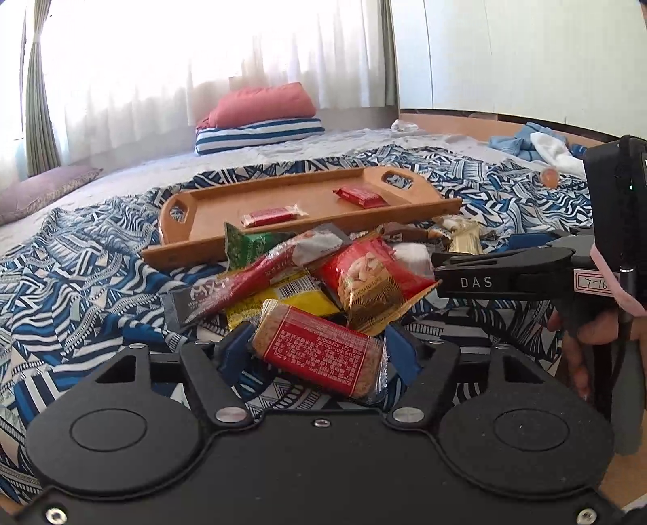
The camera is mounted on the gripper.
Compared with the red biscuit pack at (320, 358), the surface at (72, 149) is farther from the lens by 1.125 metres.
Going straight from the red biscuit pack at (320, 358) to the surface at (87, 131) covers 1.953 metres.
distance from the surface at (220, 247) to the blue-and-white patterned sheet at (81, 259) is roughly 0.219 metres
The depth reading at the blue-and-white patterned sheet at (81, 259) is 0.305 metres.
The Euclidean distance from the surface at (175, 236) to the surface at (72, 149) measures 1.751 metres.
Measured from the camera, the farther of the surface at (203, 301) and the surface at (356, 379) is the surface at (203, 301).
